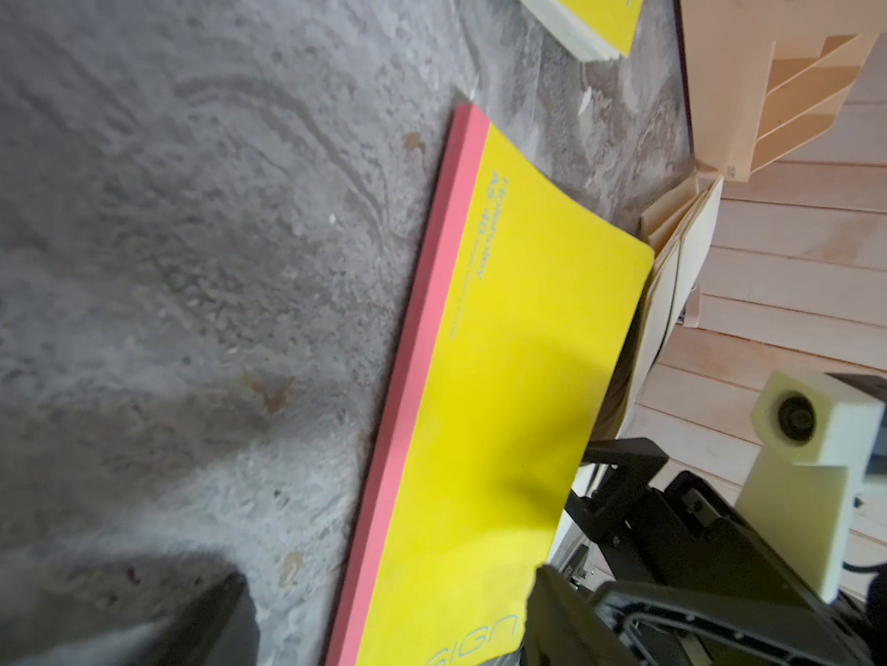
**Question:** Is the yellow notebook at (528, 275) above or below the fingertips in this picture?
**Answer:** above

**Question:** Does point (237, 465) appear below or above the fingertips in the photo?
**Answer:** above

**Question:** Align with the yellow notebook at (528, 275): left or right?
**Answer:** right

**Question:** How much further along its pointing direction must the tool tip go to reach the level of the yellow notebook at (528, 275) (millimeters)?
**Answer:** approximately 79 mm

